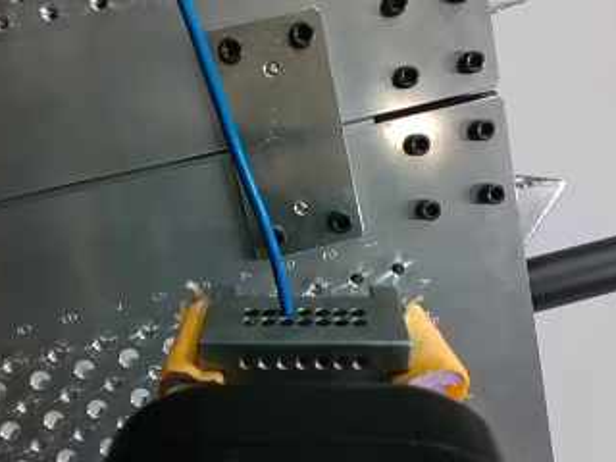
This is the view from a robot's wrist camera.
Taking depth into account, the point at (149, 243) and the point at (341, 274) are 8.8 cm apart.
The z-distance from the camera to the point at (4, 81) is 23.6 cm.
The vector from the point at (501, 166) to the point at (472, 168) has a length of 1.4 cm.
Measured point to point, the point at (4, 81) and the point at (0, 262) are 7.5 cm apart.
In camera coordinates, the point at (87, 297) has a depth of 25.4 cm.
